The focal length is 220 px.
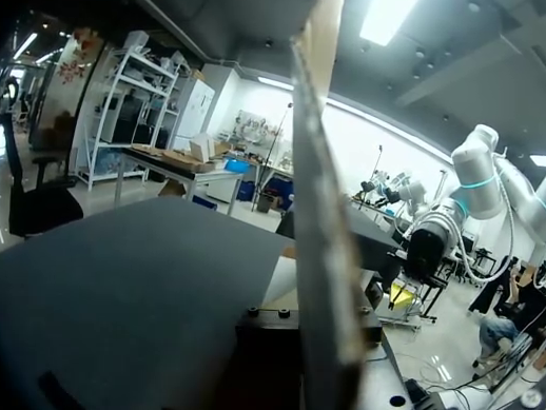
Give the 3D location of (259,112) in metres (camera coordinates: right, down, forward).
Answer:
(-0.346, -2.073, 4.688)

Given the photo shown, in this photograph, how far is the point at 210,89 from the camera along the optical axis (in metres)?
3.794

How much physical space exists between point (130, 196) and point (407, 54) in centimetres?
435.5

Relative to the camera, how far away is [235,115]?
473.7 cm

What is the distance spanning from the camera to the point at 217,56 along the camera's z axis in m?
3.881

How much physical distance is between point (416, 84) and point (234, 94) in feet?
12.557

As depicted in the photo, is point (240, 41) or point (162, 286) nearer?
point (162, 286)

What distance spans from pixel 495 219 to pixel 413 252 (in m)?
5.802

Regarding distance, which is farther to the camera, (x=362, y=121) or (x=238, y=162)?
(x=362, y=121)

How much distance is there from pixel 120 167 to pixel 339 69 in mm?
4373

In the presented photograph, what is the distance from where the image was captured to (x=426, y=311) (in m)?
1.627

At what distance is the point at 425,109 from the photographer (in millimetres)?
3768

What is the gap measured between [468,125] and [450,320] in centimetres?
416.6

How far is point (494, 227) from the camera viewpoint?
328.4cm

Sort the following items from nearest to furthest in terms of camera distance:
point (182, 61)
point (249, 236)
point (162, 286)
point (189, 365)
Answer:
1. point (189, 365)
2. point (162, 286)
3. point (249, 236)
4. point (182, 61)

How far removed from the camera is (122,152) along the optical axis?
1.374 m

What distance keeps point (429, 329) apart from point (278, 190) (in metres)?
3.398

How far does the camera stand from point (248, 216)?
3408mm

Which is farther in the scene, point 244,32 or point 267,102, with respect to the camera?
point 267,102

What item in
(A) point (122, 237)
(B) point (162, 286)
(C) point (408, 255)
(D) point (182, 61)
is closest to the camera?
(B) point (162, 286)

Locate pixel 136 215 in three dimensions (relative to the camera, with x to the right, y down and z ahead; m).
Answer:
(-0.368, 0.025, 0.513)

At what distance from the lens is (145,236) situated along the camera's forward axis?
0.441m

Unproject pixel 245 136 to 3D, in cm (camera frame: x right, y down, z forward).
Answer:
(-64.8, -151.0, 475.2)
